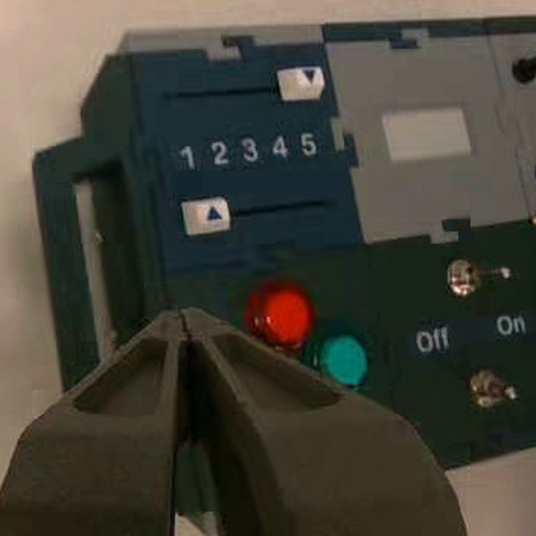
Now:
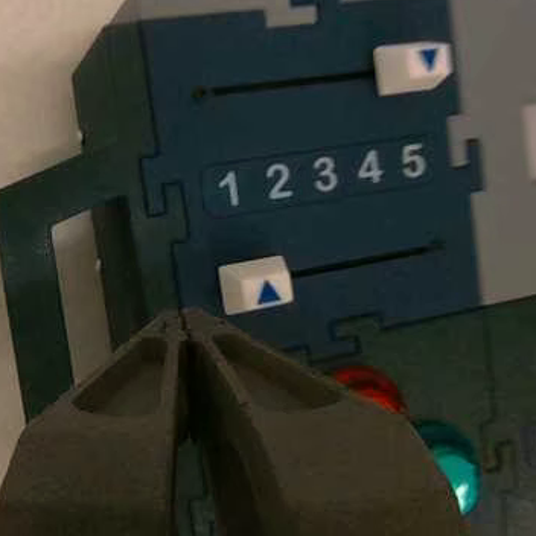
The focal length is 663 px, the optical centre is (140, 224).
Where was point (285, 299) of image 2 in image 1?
[225, 223]
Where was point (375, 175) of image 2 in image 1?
[283, 152]
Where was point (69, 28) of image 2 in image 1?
[76, 79]
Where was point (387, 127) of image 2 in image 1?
[289, 122]
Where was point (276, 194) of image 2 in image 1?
[218, 161]
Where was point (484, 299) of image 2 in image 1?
[366, 238]
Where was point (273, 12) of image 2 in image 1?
[211, 50]
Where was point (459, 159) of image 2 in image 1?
[340, 145]
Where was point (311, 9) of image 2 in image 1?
[236, 49]
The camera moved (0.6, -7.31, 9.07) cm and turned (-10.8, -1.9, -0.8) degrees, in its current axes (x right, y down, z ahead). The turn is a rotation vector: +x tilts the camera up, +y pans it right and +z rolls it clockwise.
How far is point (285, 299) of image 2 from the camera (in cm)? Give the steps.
Match in image 1: (225, 223)
Lens distortion: small
With the camera's turn undone = (225, 223) rotated by (10.8, 1.9, 0.8) degrees = (250, 98)
Disparity in y = 98 - 299 = -201 px
Pixels from centre = 98 - 224 = -126 px
Depth = (focal length * move down - pixels from centre * move ahead) / disparity = (663 * (-7.31) - (-126) * 9.07) / (-201) = (-4846.53 - (-1142.82)) / (-201) = -3703.71 / (-201) = 18.4 cm
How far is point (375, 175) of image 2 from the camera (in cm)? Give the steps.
Match in image 1: (283, 152)
Lens distortion: small
With the camera's turn undone = (283, 152) rotated by (10.8, 1.9, 0.8) degrees = (314, 22)
Disparity in y = 22 - 175 = -153 px
Pixels from centre = 22 - 224 = -202 px
Depth = (focal length * move down - pixels from centre * move ahead) / disparity = (663 * (-7.31) - (-202) * 9.07) / (-153) = (-4846.53 - (-1832.14)) / (-153) = -3014.39 / (-153) = 19.7 cm
